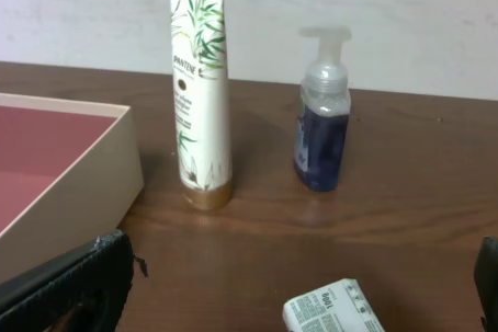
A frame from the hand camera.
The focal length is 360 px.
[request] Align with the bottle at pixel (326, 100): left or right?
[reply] Right.
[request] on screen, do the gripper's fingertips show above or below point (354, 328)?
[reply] Above.
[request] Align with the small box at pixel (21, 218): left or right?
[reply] Left.
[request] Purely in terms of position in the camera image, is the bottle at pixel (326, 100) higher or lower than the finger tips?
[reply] Higher.
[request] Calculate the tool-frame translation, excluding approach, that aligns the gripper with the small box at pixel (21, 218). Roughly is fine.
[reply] 15 centimeters left, 5 centimeters down.
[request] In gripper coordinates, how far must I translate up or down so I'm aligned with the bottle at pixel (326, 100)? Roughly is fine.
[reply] 4 centimeters down.
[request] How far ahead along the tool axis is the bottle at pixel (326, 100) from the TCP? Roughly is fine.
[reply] About 25 centimeters.
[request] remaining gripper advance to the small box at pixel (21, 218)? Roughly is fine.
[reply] About 9 centimeters.
